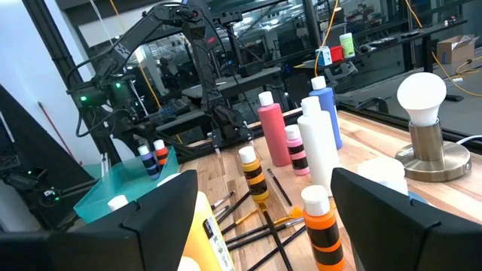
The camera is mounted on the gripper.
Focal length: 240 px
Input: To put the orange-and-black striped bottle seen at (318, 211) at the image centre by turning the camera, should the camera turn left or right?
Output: right
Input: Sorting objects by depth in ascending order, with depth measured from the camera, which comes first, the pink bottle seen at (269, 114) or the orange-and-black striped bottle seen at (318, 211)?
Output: the orange-and-black striped bottle
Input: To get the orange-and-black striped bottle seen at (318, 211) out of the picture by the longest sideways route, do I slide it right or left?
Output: left
